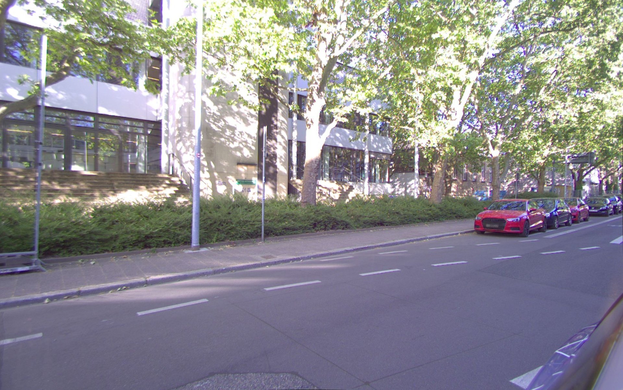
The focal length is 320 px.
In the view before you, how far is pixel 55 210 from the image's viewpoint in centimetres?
729

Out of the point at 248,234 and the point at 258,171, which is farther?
the point at 258,171

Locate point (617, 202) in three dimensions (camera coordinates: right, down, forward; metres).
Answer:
(26.52, 0.91, 27.51)

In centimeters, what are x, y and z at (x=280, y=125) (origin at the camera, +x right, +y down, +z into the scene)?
(-163, -383, 1953)

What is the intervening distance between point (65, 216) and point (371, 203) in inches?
436

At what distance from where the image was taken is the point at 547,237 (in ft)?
37.8

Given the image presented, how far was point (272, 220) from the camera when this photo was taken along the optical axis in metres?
10.1

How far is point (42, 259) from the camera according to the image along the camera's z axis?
621 centimetres

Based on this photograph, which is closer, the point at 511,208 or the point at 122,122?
the point at 511,208

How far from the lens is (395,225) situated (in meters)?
13.6

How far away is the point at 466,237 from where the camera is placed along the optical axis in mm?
11657

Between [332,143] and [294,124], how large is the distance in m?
8.15

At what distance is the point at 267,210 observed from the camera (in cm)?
1034

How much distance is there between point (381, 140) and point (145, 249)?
2920 centimetres

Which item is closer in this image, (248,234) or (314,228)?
(248,234)

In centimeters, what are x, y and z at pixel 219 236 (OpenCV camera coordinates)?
(-238, 118, 872)

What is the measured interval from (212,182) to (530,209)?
47.1 feet

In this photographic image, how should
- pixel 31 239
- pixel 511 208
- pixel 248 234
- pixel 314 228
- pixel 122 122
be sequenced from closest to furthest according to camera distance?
pixel 31 239 → pixel 248 234 → pixel 314 228 → pixel 511 208 → pixel 122 122

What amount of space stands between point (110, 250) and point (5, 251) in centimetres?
171

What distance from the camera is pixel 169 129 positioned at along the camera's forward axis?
17.5 metres

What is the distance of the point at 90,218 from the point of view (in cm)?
754

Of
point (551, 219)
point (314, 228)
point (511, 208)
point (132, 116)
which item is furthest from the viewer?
point (132, 116)

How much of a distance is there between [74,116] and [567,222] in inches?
1193
